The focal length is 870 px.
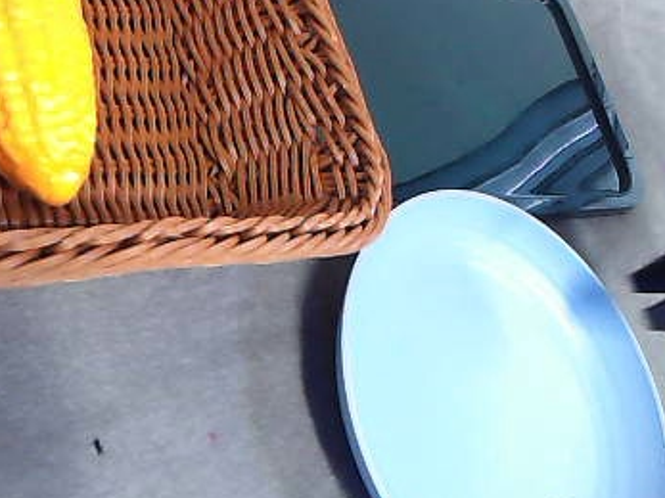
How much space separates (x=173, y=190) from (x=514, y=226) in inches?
7.06

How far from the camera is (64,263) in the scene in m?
0.23

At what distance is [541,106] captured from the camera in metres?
0.54

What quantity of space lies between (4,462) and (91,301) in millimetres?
65

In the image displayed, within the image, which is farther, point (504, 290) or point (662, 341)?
point (662, 341)

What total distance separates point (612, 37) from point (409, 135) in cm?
26.7

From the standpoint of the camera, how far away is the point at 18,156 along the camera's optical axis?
0.864ft

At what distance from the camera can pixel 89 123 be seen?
27.7cm

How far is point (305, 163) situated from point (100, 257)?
11.0 cm

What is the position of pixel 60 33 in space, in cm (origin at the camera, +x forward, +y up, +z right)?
(27.3, 6.6, -8.3)

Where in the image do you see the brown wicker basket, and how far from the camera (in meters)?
[165, 152], 0.340 meters

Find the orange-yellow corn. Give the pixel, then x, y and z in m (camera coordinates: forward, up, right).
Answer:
(14, 27), at (0.266, 0.066, -0.095)

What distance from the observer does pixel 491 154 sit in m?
0.49

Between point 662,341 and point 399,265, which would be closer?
point 399,265

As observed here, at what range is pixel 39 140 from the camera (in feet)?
0.86

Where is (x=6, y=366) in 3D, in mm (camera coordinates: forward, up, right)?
(277, -38, -105)

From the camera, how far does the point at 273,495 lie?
1.031 feet

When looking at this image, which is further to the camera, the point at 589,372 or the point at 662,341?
the point at 662,341

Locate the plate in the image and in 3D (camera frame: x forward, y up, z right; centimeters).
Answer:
[512, 385], at (41.6, -6.6, 8.7)

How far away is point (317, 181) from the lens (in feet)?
1.07
